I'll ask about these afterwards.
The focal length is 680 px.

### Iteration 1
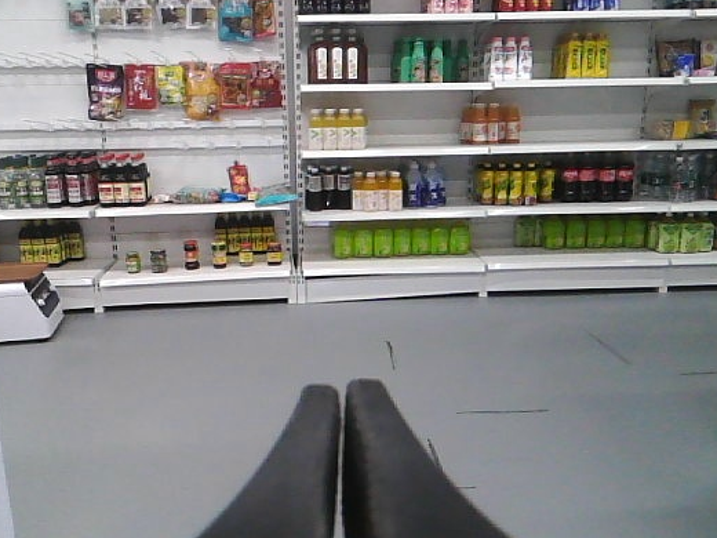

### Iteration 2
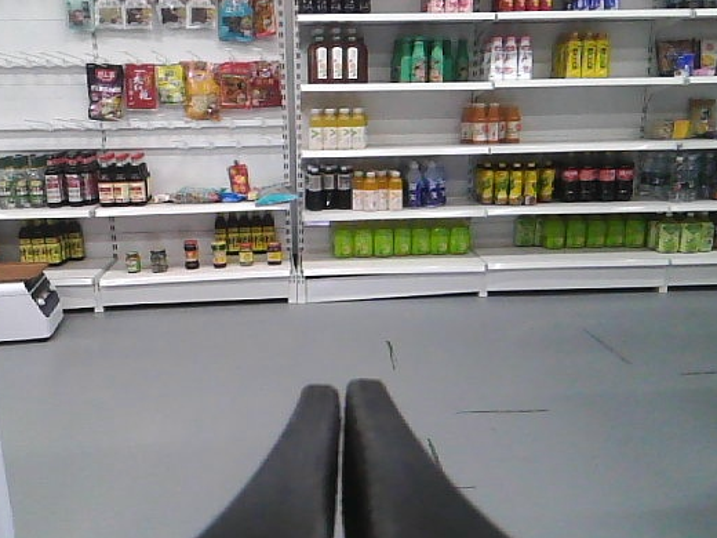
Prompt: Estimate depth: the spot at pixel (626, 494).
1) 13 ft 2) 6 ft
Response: 2

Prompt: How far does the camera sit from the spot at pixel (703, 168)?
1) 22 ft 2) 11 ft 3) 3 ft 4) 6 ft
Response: 2

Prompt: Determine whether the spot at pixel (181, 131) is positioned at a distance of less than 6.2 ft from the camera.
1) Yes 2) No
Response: 2

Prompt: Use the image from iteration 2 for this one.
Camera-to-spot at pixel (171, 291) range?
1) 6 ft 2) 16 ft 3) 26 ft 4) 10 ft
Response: 4

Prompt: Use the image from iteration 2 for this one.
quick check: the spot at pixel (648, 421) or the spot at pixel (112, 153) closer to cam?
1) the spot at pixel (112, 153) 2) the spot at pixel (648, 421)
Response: 2

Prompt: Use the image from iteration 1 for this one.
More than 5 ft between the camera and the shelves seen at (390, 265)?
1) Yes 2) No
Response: 1

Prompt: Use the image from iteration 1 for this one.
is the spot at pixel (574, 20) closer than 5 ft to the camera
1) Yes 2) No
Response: 2

